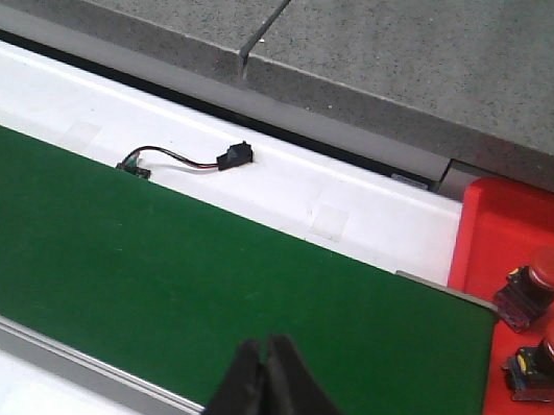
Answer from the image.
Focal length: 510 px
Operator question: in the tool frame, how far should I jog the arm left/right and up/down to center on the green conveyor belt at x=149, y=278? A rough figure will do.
Left: 8 centimetres, down: 8 centimetres

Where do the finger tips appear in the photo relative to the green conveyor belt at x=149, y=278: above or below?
Below

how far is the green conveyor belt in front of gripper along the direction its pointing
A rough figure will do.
23 centimetres

